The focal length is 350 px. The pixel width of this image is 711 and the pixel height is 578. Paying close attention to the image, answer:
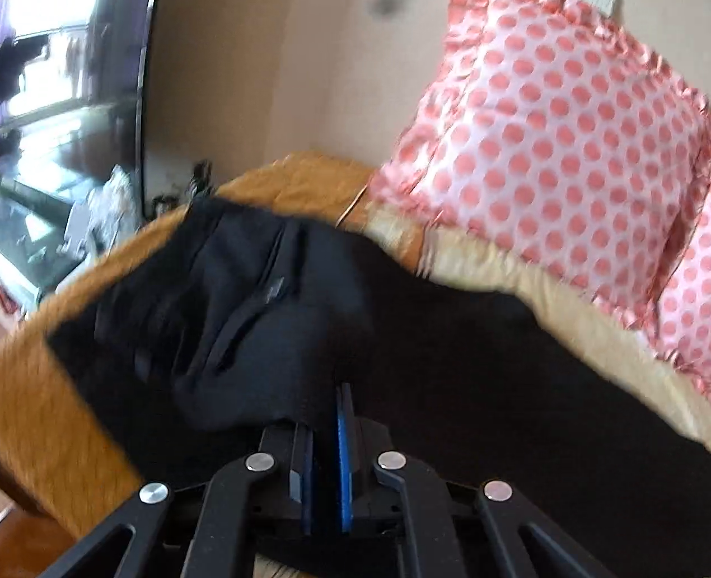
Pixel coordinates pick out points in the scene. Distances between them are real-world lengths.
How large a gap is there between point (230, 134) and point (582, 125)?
635 mm

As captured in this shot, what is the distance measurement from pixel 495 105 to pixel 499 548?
480 mm

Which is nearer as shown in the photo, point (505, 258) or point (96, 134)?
point (505, 258)

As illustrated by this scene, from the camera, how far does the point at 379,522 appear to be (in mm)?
63

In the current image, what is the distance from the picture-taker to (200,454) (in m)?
0.127

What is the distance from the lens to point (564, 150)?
375 mm

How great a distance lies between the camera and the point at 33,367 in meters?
0.142

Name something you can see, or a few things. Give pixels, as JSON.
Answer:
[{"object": "glass cabinet", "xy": [19, 225]}]

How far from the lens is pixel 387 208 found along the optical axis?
0.439 meters

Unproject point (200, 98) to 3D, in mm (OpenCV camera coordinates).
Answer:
(-318, -415, 599)

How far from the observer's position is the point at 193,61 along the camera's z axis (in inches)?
21.80

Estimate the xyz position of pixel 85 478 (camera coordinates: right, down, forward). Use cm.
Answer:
(-13.5, 9.4, 11.3)

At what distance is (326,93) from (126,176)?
41.4 cm

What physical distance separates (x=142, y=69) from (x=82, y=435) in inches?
22.91

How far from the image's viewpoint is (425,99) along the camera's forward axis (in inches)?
18.23

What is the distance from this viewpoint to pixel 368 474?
7.6 cm

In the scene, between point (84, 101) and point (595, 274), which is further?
point (84, 101)

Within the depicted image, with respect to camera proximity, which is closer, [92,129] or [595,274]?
[595,274]
